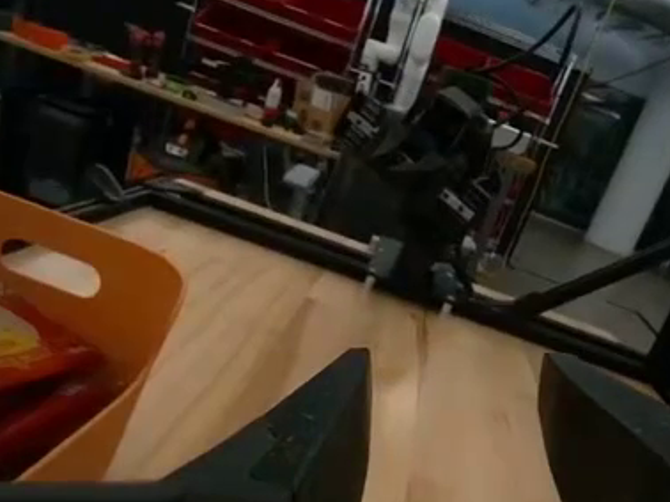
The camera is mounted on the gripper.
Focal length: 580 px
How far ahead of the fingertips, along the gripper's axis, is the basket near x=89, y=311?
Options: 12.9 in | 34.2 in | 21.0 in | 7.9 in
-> 7.9 in
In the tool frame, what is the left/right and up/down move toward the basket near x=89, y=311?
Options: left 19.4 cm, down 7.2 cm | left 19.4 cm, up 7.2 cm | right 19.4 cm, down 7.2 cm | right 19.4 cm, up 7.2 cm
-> left 19.4 cm, down 7.2 cm
